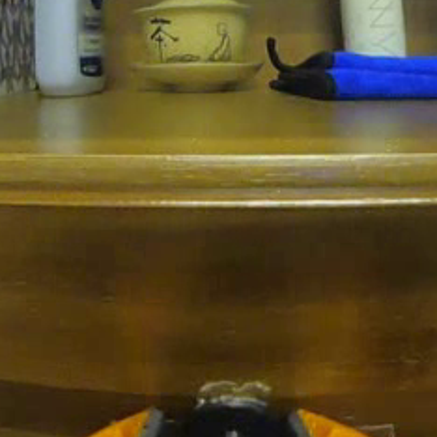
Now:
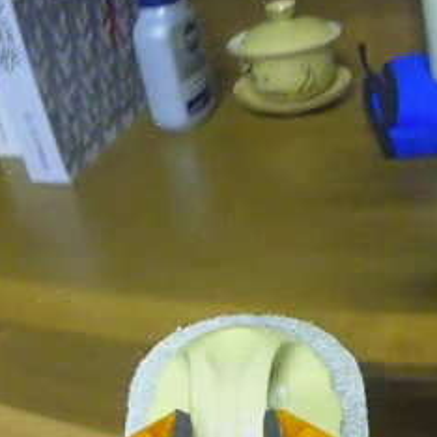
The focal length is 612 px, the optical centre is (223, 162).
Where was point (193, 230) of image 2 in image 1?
[97, 123]
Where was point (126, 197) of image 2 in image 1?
out of view
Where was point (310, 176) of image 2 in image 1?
[237, 106]
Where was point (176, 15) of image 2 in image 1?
out of view
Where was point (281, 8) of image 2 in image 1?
out of view
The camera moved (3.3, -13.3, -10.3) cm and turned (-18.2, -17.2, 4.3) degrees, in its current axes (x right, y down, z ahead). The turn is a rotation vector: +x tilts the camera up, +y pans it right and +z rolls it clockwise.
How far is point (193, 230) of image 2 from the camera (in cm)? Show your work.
Match in image 1: (97, 123)
Lens distortion: too large to triangulate
Depth by eye ≈ 32.8 cm
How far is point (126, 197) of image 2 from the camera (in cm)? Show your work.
Match in image 1: out of view, so can't triangulate
Depth by eye ≈ 37.5 cm
